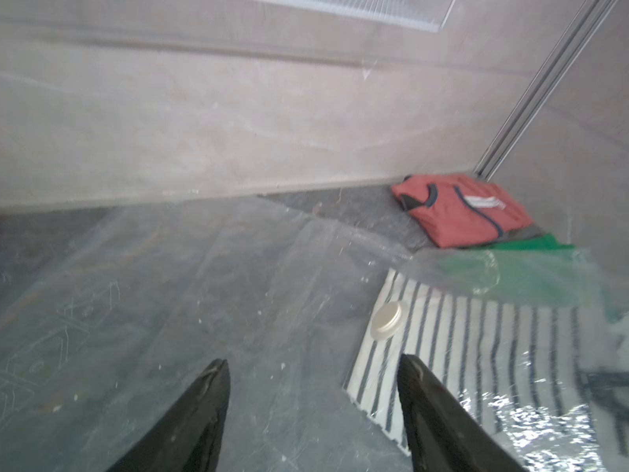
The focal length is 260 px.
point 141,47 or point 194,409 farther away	point 141,47
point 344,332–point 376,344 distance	4.3 centimetres
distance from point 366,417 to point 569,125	70.9 centimetres
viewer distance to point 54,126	34.8 centimetres
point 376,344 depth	34.9 centimetres
